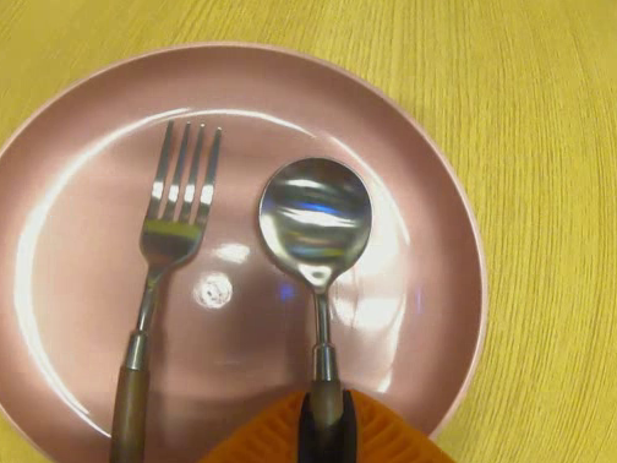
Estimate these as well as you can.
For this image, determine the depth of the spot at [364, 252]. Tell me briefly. Roughly 0.159 m.
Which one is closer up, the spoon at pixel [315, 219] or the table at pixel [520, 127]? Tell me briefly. The spoon is nearer the lens.
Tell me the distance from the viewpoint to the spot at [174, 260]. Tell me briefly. Its depth is about 0.147 m.
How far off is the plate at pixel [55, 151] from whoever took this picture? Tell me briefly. It's about 0.138 m away.
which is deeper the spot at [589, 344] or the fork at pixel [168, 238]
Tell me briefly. The spot at [589, 344] is deeper.
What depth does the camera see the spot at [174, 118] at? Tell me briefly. Close to 0.155 m.
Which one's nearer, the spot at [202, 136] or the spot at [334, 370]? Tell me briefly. It's the spot at [334, 370].
